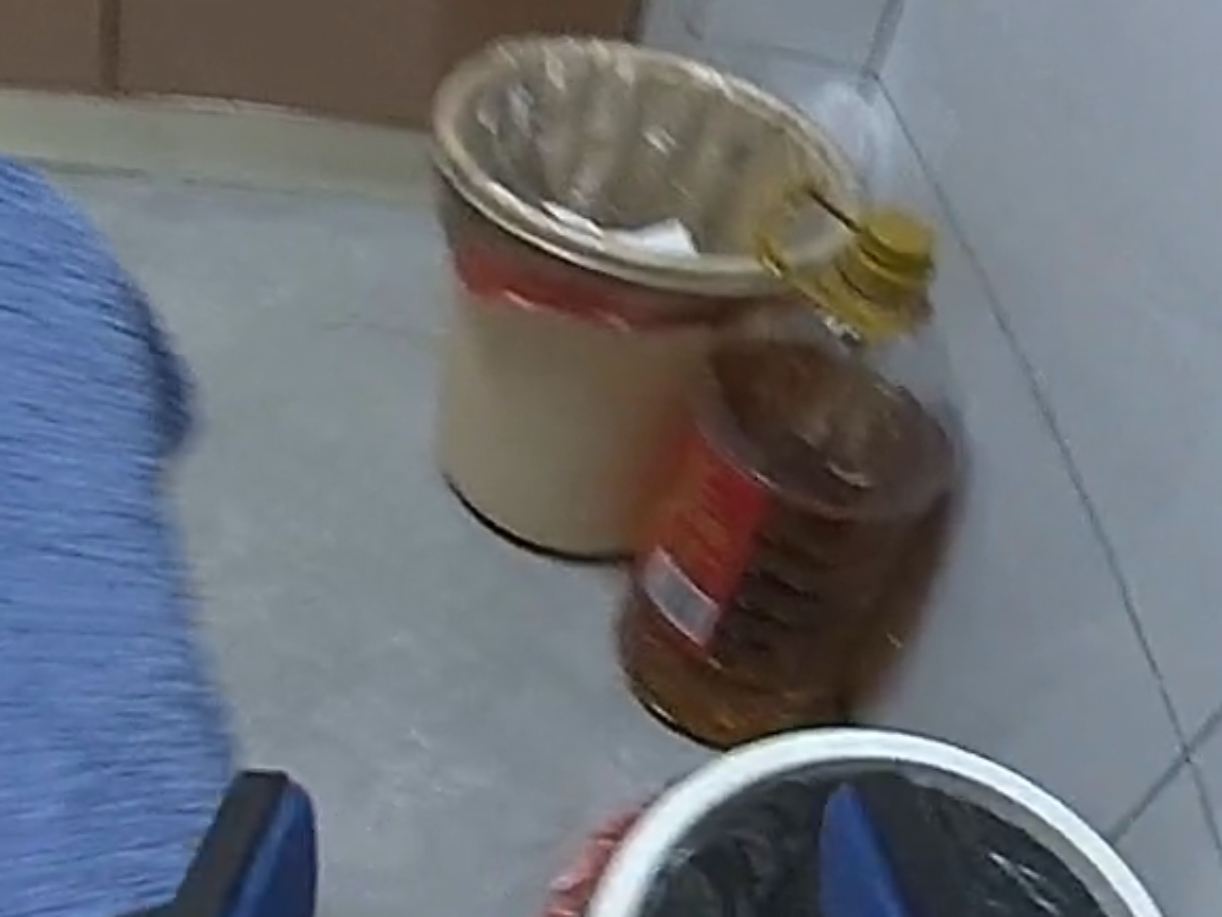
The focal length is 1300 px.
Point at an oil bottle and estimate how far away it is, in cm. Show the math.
Position in the image: (796, 529)
Opposite edges: (689, 431), (942, 529)
Size in pixels = sqrt((942 - 689)^2 + (529 - 431)^2) = 271 px
True size: about 15.4 cm
Distance = focal length * true size / size in pixels = 1300 * 15.4 / 271 = 73.9 cm
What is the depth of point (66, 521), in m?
0.260
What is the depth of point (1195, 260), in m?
0.525
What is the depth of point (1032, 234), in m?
0.679
